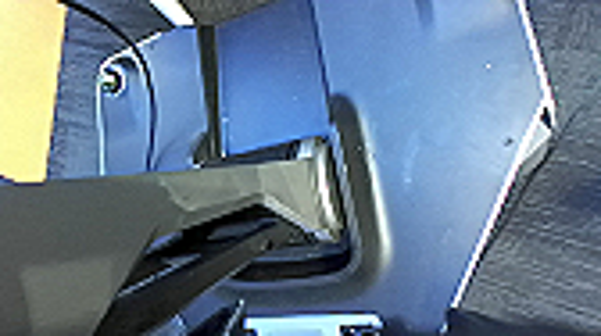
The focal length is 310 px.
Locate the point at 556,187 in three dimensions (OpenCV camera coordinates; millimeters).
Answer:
(487, 31, 571)

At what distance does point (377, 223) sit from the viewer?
15.74 inches

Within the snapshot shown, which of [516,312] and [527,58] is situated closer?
[527,58]

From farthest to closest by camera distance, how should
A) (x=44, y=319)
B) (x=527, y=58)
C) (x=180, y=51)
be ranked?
(x=180, y=51) > (x=527, y=58) > (x=44, y=319)

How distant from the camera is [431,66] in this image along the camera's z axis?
390mm

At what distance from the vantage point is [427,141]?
38.5 centimetres

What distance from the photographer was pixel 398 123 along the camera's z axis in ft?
1.304

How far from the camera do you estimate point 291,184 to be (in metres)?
0.303

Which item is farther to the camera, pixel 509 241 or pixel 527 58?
pixel 509 241

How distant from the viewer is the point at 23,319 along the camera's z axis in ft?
0.327

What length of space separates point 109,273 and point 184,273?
5.7cm

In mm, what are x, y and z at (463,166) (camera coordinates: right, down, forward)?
(204, -5, 370)

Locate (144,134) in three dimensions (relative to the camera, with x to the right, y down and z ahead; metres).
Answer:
(-0.255, -0.064, 0.539)

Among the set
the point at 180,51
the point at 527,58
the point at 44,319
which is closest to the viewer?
the point at 44,319

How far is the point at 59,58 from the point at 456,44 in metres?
1.174

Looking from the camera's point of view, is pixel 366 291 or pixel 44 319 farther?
pixel 366 291

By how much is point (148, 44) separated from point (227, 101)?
0.602 feet

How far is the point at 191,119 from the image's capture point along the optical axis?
0.508 meters

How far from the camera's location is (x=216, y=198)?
20.0 centimetres

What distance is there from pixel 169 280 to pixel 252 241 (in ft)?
0.285

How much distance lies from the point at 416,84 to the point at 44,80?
1159 millimetres

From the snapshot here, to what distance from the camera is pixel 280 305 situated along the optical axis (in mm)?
432

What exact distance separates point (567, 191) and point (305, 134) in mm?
502
